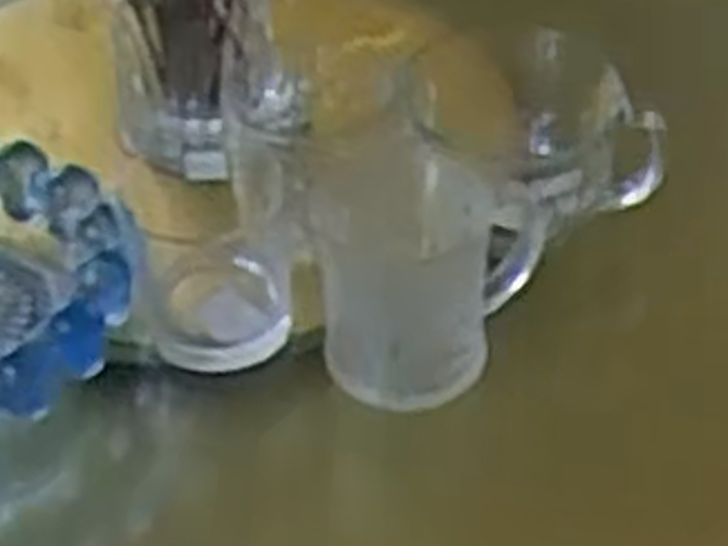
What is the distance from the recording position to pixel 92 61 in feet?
3.001

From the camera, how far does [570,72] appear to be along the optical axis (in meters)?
0.761

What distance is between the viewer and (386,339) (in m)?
0.669

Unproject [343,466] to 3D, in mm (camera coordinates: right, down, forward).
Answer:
(-10, 98, 759)

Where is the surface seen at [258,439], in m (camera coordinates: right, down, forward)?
(-0.051, 0.083, 0.757)

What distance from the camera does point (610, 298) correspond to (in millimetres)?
808

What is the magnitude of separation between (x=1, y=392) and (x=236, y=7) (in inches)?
9.11

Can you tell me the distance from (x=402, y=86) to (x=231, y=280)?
12.8cm

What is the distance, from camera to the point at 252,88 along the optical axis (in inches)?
30.62

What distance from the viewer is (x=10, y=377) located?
657 mm

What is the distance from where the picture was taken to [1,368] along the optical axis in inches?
25.86

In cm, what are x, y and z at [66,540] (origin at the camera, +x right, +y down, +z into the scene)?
(-13.7, 12.6, 72.6)

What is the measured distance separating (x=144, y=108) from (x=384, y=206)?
0.165 meters

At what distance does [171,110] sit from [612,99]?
0.772ft

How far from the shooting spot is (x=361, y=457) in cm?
75.9

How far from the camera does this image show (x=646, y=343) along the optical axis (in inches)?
30.80
